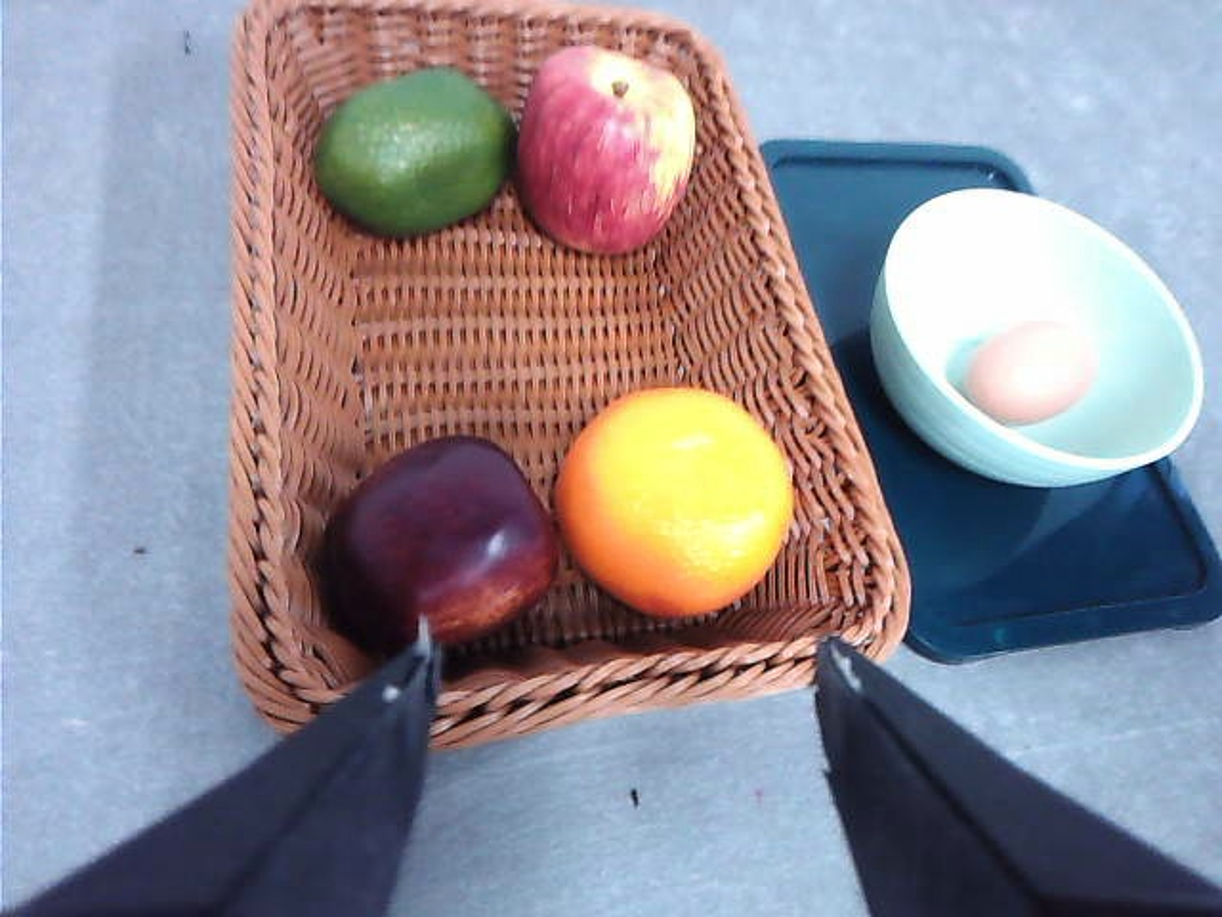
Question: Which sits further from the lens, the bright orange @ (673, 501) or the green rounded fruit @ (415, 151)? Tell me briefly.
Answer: The green rounded fruit is deeper.

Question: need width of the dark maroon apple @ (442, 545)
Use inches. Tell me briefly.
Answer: The dark maroon apple @ (442, 545): about 2.7 inches.

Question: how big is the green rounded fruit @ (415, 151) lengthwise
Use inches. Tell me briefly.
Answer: I'd put the green rounded fruit @ (415, 151) at 3.1 inches.

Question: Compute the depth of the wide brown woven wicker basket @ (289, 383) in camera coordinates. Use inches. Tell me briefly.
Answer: Around 10.5 inches.

